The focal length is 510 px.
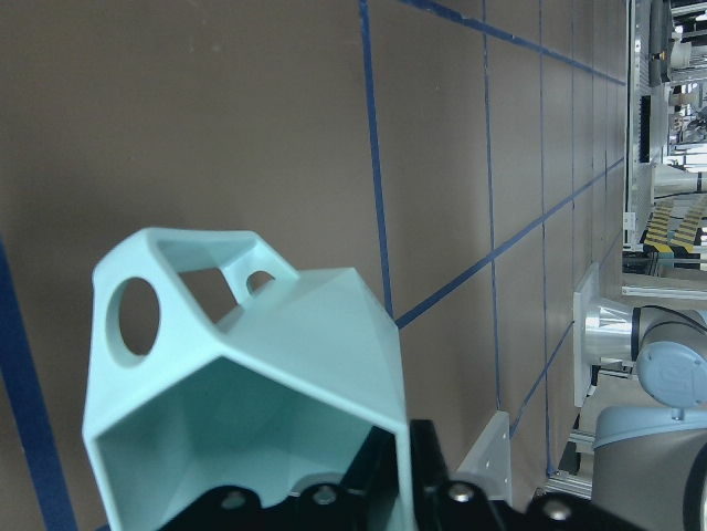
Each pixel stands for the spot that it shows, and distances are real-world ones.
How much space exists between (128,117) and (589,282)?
1104mm

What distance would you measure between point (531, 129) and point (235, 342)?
2.228 ft

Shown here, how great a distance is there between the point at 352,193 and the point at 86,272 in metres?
0.183

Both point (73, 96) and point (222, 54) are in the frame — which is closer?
point (73, 96)

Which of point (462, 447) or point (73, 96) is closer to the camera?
point (73, 96)

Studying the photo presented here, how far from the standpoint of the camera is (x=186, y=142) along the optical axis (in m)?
0.220

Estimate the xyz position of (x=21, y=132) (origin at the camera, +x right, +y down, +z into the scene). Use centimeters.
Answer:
(-10.8, -4.4, 16.5)

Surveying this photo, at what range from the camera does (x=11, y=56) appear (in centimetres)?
16.1

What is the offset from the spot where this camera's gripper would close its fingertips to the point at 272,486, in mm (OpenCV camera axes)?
(-42, 18, 17)

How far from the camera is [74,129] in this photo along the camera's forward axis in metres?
0.179

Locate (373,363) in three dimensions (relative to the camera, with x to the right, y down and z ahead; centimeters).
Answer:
(0.5, 2.8, 14.7)

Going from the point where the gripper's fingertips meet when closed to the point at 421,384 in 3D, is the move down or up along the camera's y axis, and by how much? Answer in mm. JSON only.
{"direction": "down", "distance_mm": 41}

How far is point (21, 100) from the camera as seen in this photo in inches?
6.47

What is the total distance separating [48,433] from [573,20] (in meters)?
1.024

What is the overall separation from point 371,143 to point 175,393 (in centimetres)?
23.1

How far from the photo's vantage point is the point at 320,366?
12.9cm

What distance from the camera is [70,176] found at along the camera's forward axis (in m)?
0.179

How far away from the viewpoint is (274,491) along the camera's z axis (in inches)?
6.93

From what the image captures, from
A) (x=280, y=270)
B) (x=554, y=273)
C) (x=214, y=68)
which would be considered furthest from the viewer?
(x=554, y=273)

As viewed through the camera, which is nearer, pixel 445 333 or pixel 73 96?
pixel 73 96

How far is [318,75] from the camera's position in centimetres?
29.6

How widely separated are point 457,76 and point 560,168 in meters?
0.481

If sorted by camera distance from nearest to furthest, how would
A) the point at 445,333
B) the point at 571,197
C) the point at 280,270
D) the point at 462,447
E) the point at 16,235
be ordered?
the point at 16,235
the point at 280,270
the point at 445,333
the point at 462,447
the point at 571,197

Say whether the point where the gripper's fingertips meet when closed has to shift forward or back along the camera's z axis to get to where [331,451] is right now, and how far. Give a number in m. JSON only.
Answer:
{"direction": "forward", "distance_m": 0.024}

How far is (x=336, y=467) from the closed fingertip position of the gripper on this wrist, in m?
0.030

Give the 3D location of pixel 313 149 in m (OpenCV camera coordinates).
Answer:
(-0.025, -0.068, 0.295)

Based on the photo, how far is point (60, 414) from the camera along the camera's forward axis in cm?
17.8
